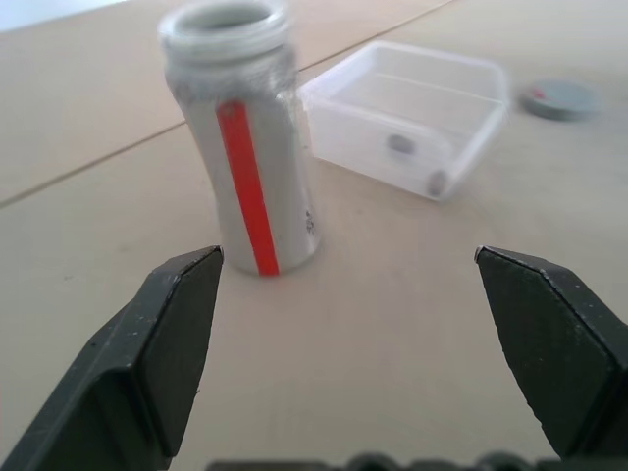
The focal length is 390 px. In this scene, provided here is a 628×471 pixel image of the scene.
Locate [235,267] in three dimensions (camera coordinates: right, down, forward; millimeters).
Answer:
(-37, 14, 181)

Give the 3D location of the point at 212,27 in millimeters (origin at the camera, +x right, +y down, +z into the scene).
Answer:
(-35, -73, 133)

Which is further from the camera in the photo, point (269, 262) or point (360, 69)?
point (360, 69)

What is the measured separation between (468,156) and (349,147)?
0.219 ft

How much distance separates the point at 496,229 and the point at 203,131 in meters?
0.144

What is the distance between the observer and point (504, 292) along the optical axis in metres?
0.089

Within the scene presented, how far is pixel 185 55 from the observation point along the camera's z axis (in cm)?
12.3

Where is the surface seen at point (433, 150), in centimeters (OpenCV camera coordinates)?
(6.0, -4.4, 19.6)

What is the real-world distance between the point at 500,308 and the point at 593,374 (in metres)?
0.029

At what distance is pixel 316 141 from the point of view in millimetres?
237

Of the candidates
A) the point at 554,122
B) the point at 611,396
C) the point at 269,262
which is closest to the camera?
the point at 611,396

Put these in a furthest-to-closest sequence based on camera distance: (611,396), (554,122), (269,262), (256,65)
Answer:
1. (554,122)
2. (269,262)
3. (256,65)
4. (611,396)

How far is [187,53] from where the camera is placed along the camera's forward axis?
12.2cm

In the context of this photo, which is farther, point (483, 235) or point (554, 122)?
point (554, 122)

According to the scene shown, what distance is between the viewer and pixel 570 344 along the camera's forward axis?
6.7 cm

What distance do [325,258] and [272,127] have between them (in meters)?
0.069

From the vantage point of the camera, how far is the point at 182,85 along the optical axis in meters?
0.130

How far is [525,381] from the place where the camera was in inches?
3.10

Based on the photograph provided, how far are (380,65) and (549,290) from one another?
24.8 cm

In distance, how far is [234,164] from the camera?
147 mm

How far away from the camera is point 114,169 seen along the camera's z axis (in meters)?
0.247

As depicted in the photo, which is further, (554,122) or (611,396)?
(554,122)

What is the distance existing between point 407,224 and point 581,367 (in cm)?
13.5
